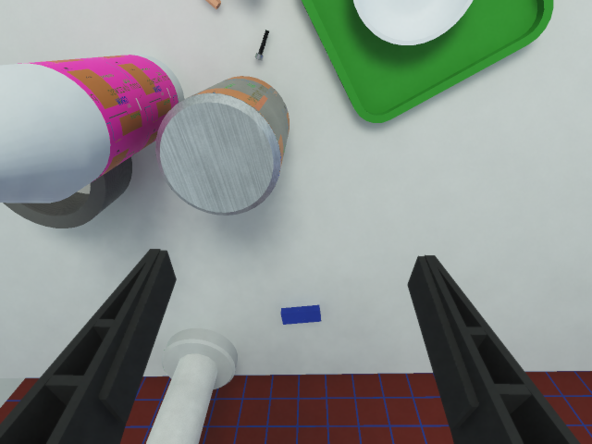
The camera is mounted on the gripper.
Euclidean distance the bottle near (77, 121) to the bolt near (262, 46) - 158 mm
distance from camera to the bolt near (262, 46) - 266 mm
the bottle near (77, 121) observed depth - 158 mm
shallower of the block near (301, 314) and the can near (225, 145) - The can
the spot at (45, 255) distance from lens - 371 mm
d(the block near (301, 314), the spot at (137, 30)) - 307 mm
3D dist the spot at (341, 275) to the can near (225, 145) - 220 mm
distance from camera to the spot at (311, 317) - 387 mm
